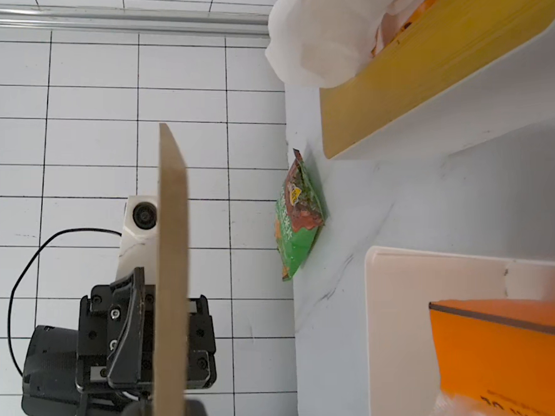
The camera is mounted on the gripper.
What distance is pixel (x=318, y=291) from the camera at, in mm?
643 millimetres

From where this photo was taken, how far away is pixel (x=74, y=114), in mm?
709 millimetres

What depth would a depth sensor at the camera report for pixel (x=291, y=185), in mm?
661 millimetres

Pixel (x=263, y=403) — depth, in mm?
752 millimetres

